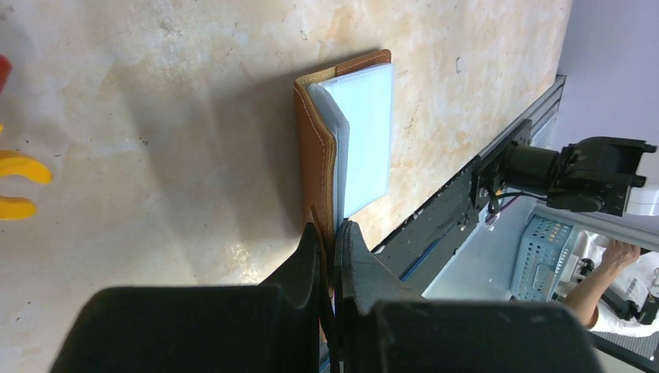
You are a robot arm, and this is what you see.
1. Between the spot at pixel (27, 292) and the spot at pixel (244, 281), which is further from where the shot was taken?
spot at pixel (244, 281)
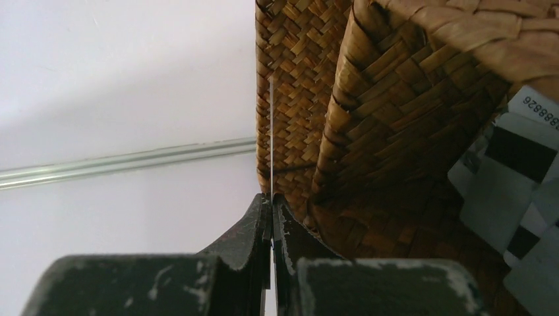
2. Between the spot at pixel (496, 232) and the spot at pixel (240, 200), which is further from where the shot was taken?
spot at pixel (240, 200)
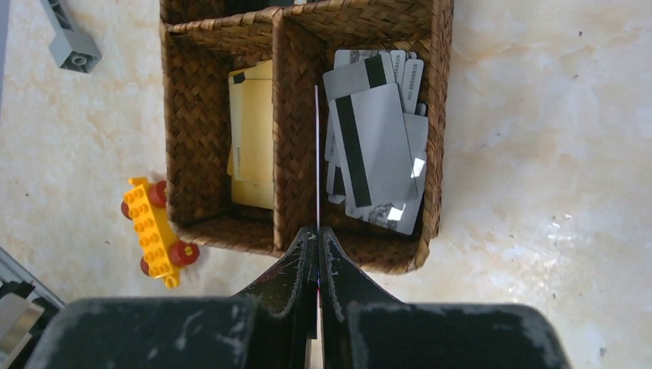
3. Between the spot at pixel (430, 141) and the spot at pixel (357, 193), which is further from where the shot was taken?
spot at pixel (357, 193)
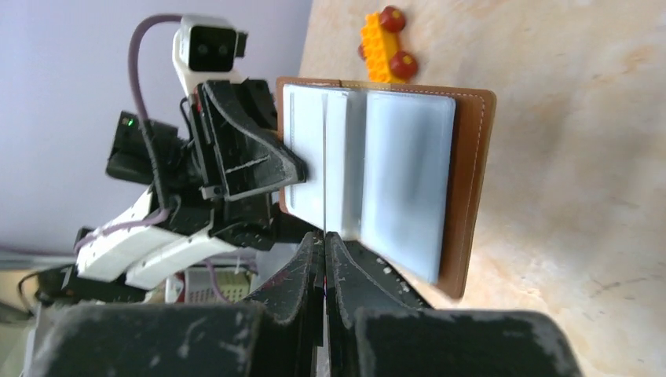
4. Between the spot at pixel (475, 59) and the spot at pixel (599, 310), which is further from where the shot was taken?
spot at pixel (475, 59)
